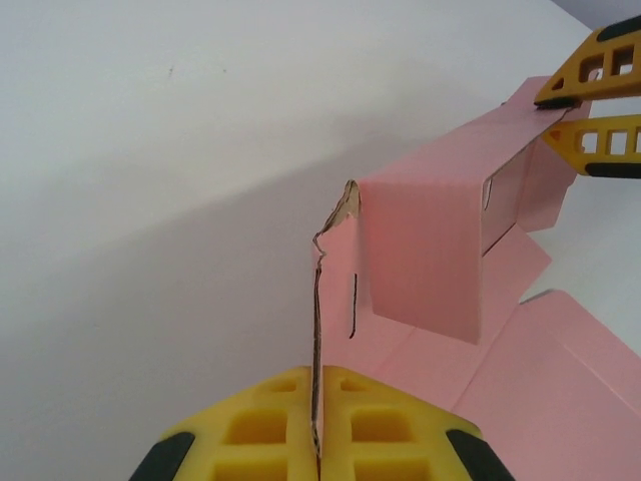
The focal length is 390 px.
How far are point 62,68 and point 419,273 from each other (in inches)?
11.41

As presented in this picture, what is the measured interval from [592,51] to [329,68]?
0.226m

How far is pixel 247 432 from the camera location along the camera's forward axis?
7.2 centimetres

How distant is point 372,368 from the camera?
0.665ft

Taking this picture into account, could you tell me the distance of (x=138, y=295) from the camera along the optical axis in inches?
7.94

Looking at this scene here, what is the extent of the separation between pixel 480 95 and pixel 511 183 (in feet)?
0.618

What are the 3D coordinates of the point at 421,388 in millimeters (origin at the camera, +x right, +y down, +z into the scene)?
(54, 77, 204)

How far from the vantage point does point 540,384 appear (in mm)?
220

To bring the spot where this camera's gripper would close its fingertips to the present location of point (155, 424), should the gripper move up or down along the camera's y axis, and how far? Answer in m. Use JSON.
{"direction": "down", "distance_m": 0.047}

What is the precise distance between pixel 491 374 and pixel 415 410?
0.567 ft

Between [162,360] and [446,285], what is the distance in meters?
0.140

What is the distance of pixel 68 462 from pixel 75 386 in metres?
0.030

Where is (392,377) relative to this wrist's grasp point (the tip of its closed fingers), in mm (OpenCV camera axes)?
(37, 36, 110)

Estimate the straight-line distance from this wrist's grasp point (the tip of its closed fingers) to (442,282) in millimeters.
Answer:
49

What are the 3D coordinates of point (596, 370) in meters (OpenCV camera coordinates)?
(0.168, 0.078, 0.234)

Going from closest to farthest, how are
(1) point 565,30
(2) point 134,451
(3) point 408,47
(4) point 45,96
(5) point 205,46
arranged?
1. (2) point 134,451
2. (4) point 45,96
3. (5) point 205,46
4. (3) point 408,47
5. (1) point 565,30

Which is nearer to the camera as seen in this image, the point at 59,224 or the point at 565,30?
the point at 59,224

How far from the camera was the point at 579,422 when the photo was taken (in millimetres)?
213

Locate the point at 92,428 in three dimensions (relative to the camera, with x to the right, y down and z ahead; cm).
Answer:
(-9.6, 8.0, 16.7)

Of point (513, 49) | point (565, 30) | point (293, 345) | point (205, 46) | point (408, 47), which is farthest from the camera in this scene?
point (565, 30)

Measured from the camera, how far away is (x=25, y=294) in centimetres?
18.9

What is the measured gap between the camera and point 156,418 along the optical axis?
0.174 metres

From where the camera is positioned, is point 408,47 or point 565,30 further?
point 565,30

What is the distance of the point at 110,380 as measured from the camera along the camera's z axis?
0.584ft

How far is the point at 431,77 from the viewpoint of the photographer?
0.378m

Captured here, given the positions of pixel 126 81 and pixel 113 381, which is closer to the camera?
pixel 113 381

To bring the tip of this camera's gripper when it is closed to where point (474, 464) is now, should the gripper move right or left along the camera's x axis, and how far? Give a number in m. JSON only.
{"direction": "right", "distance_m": 0.020}
